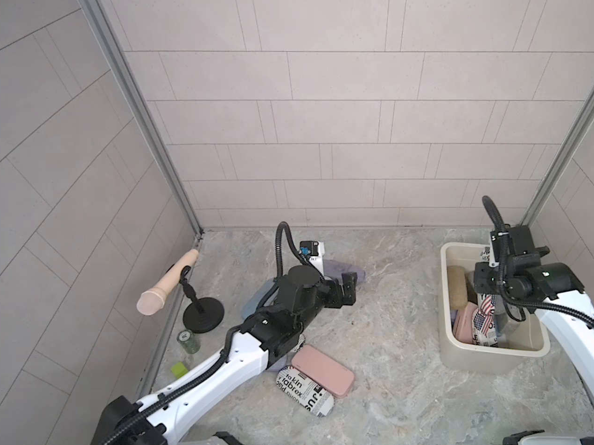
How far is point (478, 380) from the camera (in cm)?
87.9
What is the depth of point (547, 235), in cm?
114.4
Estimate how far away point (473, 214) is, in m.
1.23
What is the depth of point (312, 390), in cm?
82.3
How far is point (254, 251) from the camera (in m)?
1.16
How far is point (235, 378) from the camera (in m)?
0.50
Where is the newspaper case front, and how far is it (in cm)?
(318, 401), 81.3 cm
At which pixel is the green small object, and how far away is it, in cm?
(190, 343), 87.5 cm
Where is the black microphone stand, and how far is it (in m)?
(200, 316), 0.965 m
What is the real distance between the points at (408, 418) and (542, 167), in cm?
84.6
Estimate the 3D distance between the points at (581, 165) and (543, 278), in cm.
65.0
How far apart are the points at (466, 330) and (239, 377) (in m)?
0.60
